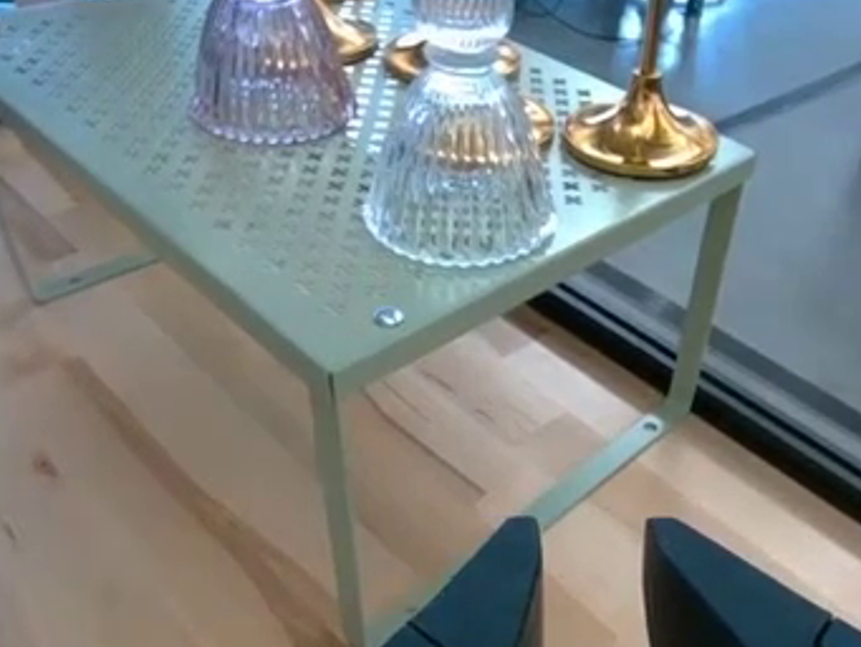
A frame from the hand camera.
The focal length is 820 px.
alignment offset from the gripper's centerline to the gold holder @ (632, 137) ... Right 1.2 in and up 1.8 in
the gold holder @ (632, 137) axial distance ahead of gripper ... 10.1 in
